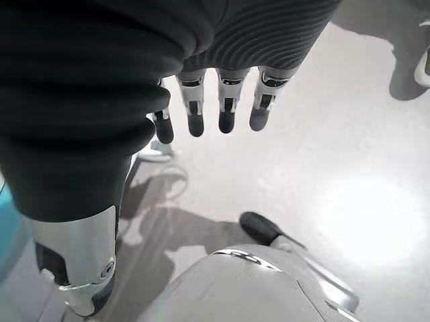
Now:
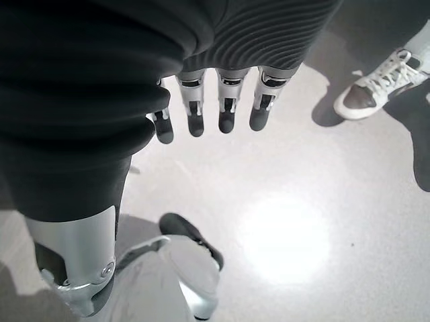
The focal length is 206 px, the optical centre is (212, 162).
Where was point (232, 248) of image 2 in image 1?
[315, 240]
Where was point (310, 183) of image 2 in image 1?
[394, 165]
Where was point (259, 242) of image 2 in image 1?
[343, 232]
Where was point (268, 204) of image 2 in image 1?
[348, 193]
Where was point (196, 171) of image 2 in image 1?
[265, 167]
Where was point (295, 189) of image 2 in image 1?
[377, 173]
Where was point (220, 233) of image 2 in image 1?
[300, 226]
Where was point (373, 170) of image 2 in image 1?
out of view
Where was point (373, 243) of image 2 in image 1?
out of view
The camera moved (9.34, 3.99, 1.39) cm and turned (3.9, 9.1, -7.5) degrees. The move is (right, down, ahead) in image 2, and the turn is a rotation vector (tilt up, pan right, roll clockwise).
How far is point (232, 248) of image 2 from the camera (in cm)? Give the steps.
In image 1: (315, 240)
Lens distortion: small
With the camera's turn undone = (315, 240) rotated by (-3.9, -9.1, 7.5) degrees = (268, 262)
Parallax in x = 268 - 232 = 36 px
Pixels from centre = 268 - 212 = 56 px
Depth = (focal length * move right - pixels from centre * move ahead) / parallax = (206 * 9.34 - 56 * 1.39) / 36 = (1924.04 - 77.84) / 36 = 1846.2 / 36 = 51.3 cm
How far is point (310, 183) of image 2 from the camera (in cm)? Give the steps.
In image 1: (394, 165)
Lens distortion: small
With the camera's turn undone = (394, 165) rotated by (-3.9, -9.1, 7.5) degrees = (341, 197)
Parallax in x = 341 - 310 = 31 px
Pixels from centre = 341 - 212 = 129 px
Depth = (focal length * move right - pixels from centre * move ahead) / parallax = (206 * 9.34 - 129 * 1.39) / 31 = (1924.04 - 179.31) / 31 = 1744.73 / 31 = 56.3 cm
